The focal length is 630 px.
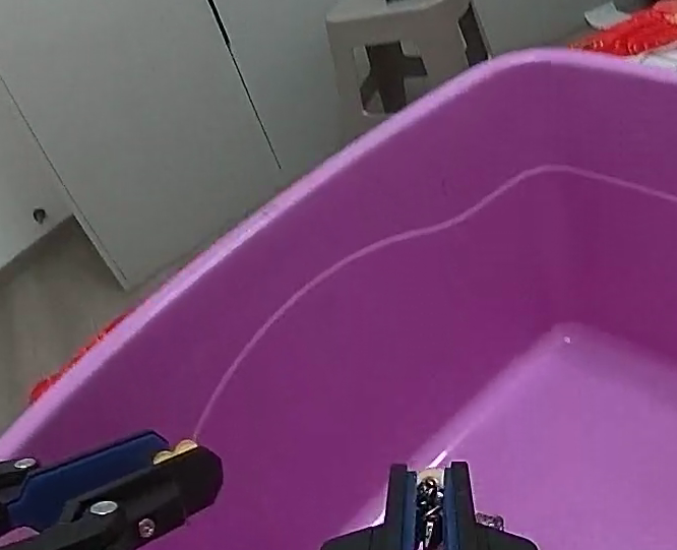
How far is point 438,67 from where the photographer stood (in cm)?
128.4

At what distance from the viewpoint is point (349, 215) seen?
0.277 m

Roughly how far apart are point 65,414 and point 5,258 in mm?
2030

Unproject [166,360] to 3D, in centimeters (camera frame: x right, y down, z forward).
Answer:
(-6.9, 3.2, 24.0)

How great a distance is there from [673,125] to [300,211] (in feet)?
0.582

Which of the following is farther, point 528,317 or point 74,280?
point 74,280

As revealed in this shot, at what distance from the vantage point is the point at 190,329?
24.4 centimetres

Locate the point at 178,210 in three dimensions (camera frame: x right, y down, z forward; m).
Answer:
(-0.421, -0.171, 1.600)

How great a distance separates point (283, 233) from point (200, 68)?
1.334 m

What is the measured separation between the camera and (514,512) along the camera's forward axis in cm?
31.0

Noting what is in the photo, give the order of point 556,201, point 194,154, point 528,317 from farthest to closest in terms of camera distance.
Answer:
point 194,154 → point 528,317 → point 556,201

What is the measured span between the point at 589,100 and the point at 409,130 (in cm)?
9.5

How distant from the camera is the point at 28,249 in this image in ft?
6.451

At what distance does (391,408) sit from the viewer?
0.328m

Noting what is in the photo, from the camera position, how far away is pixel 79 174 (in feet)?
4.671

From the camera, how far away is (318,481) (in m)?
0.310

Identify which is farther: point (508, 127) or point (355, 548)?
point (508, 127)

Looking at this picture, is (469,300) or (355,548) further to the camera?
(469,300)

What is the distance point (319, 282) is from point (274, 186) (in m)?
1.465

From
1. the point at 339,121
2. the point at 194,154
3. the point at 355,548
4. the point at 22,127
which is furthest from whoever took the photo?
the point at 339,121

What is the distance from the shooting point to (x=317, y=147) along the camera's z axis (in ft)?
5.650

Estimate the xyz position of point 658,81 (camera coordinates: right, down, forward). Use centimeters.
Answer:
(14.4, -9.4, 25.3)

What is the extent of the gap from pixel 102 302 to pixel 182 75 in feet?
2.115
